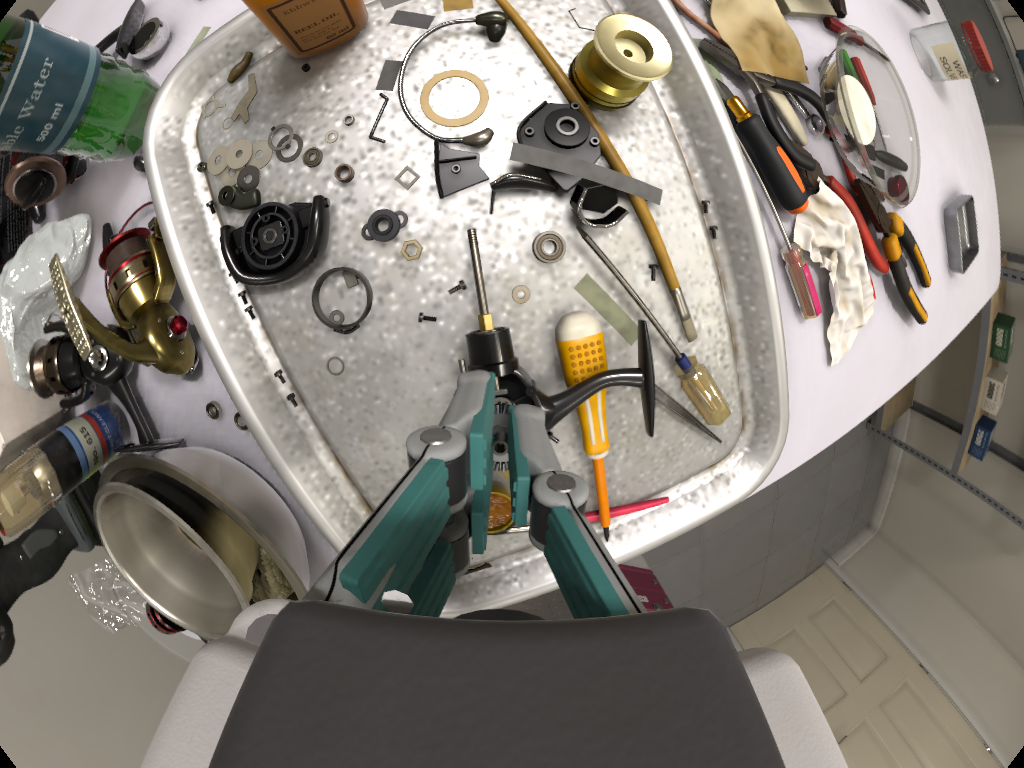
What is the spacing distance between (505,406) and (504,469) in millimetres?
27

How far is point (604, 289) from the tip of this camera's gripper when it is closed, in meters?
0.105

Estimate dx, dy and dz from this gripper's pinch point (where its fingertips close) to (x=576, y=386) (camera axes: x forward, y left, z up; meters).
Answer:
(0.048, -0.035, 0.021)

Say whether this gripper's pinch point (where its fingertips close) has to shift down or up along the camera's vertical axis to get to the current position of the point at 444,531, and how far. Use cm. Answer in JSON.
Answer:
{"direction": "down", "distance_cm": 1.7}

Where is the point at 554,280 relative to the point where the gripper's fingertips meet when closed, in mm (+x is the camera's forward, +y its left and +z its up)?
(52, -25, 74)

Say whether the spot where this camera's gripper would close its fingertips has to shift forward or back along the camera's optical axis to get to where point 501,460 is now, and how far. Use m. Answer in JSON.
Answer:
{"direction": "forward", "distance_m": 0.024}

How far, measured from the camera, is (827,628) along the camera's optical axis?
4.161 ft

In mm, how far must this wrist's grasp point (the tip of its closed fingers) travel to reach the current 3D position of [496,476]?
89

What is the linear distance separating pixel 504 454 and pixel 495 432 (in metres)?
0.011

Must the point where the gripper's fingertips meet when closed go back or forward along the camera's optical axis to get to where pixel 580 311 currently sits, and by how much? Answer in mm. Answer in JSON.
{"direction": "forward", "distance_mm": 49}

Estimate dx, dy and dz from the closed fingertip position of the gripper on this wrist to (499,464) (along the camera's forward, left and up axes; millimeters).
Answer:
(24, 1, -12)

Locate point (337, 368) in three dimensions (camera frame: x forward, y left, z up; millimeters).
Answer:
(182, 91, 8)

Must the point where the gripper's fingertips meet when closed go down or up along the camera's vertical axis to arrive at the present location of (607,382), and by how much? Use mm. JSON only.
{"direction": "up", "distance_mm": 23}

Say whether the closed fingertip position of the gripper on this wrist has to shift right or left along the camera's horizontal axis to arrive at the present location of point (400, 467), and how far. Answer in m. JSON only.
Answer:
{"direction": "left", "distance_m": 0.059}

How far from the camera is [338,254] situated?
0.540 feet

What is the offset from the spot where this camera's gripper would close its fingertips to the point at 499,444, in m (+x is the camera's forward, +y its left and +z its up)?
(0.020, 0.001, -0.002)

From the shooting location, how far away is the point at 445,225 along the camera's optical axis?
0.551 ft

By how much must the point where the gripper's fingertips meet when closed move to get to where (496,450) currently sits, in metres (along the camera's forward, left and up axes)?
(0.013, 0.002, -0.004)

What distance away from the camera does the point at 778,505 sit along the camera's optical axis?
1328 mm
